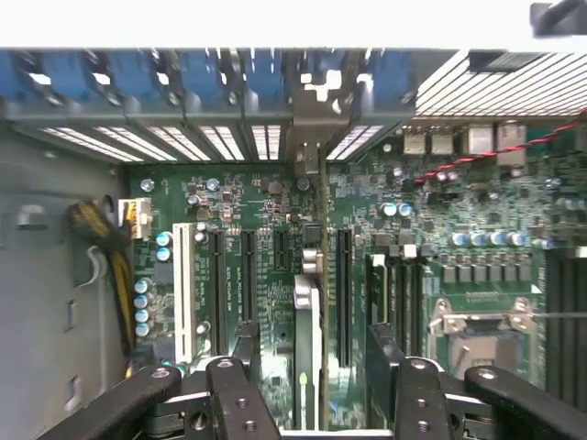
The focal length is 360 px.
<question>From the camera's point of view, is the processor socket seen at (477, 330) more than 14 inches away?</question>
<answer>No.</answer>
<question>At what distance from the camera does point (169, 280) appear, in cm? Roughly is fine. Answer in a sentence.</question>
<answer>The depth of point (169, 280) is 23 centimetres.</answer>
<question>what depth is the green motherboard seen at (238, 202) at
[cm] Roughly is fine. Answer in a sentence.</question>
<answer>The camera sees the green motherboard seen at (238, 202) at a depth of 23 centimetres.</answer>
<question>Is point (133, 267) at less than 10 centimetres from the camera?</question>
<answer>No.</answer>
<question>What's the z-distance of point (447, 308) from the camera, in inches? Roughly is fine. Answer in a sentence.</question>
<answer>Point (447, 308) appears at a camera distance of 9 inches.</answer>
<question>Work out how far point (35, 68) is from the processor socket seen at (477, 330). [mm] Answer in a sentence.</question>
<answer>From point (35, 68) to the processor socket seen at (477, 330) it is 271 millimetres.</answer>
